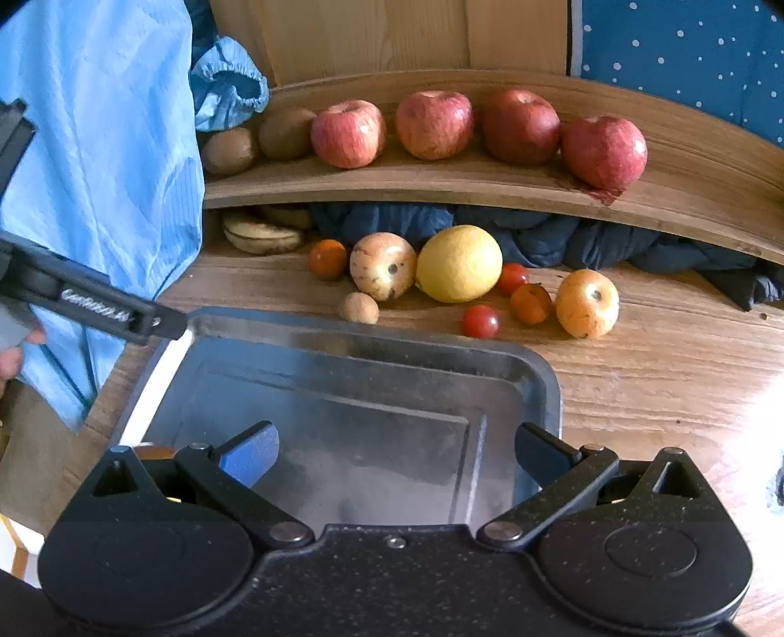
Input: How far back from the lens is the steel tray? Round it. Write numbers in words.
Output: twenty-four centimetres
Input: How far back from the lens is the curved wooden shelf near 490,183? Round it. Write numbers in words.
Output: twenty-five centimetres
Input: Would the pale apple near 383,264 go between two walls 7.8 centimetres apart? (Y/N)
Output: Y
Input: Which would the camera see as farther away: the small brown fruit or the orange apple near 586,303?
Output: the small brown fruit
